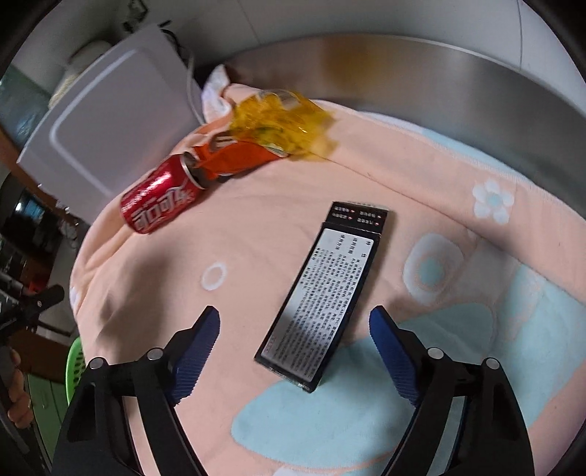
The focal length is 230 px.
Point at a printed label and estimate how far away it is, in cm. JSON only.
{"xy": [326, 297], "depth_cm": 13.6}
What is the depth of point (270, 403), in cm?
12.9
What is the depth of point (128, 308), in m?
0.211
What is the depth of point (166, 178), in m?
0.206
